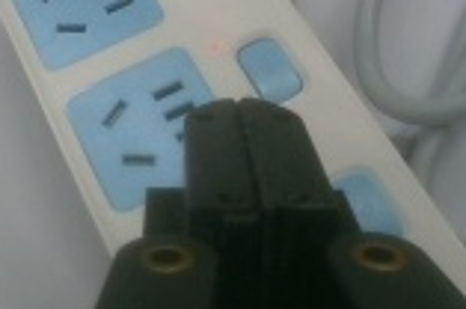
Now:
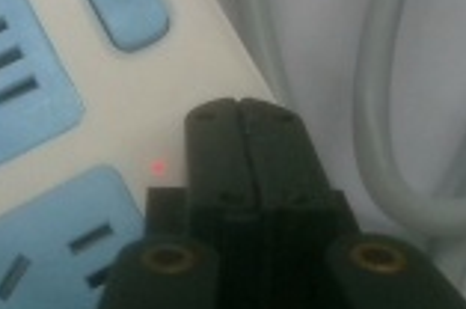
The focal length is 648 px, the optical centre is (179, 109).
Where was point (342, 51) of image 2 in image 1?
[336, 36]
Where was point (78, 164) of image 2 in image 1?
[161, 48]
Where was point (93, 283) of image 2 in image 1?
[168, 119]
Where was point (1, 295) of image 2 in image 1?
[108, 125]
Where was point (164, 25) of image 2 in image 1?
out of view
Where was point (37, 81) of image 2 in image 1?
out of view
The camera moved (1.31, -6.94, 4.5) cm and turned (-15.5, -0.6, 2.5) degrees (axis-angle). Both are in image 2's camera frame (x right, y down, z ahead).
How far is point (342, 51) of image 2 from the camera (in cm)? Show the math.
Match in image 1: (336, 36)
Lens distortion: small
Without the rotation = (336, 36) rotated by (15.5, 0.6, -2.5) degrees = (347, -160)
Disparity in y = -160 − 51 = -211 px
Pixels from centre = -160 − 109 = -269 px
Depth = (focal length × move down − pixels from centre × move ahead) ÷ disparity = (648 × (-6.94) − (-269) × 4.5) ÷ (-211) = (-4497.12 − (-1210.5)) ÷ (-211) = -3286.62 ÷ (-211) = 15.6 cm
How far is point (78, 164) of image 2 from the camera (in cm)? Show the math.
Match in image 1: (161, 48)
Lens distortion: small
Without the rotation = (161, 48) rotated by (15.5, 0.6, -2.5) degrees = (160, -137)
Disparity in y = -137 − 164 = -301 px
Pixels from centre = -137 − 109 = -246 px
Depth = (focal length × move down − pixels from centre × move ahead) ÷ disparity = (648 × (-6.94) − (-246) × 4.5) ÷ (-301) = (-4497.12 − (-1107)) ÷ (-301) = -3390.12 ÷ (-301) = 11.3 cm
